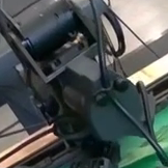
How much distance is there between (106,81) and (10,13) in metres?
0.123

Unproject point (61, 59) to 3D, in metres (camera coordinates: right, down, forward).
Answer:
(-0.023, -0.024, 0.347)

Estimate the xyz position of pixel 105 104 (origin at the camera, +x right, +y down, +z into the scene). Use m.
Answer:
(0.020, 0.020, 0.326)

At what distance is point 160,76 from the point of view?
68.2 centimetres

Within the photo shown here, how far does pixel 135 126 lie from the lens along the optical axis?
0.344 metres

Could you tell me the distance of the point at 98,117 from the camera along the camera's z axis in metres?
0.330

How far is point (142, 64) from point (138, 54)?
0.307ft

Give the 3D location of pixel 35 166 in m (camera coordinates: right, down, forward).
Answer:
(-0.085, 0.146, 0.577)

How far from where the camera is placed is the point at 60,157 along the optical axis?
1.896 ft

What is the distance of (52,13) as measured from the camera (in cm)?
34.7

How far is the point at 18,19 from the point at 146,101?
15.4 centimetres

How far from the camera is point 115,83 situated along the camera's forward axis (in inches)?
12.68

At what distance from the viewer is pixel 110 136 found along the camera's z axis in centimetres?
34.4

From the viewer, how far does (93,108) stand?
325 millimetres

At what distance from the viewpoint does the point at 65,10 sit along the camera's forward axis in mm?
350
